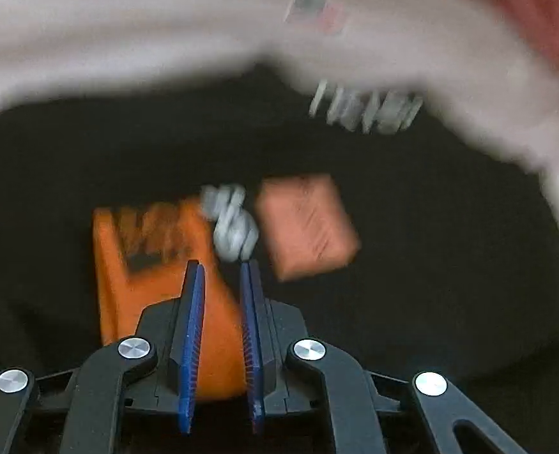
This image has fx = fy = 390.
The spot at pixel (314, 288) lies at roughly 7.1 inches from the camera.
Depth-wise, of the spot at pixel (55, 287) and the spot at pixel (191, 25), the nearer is the spot at pixel (55, 287).
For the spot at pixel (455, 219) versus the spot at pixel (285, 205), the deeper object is the spot at pixel (455, 219).
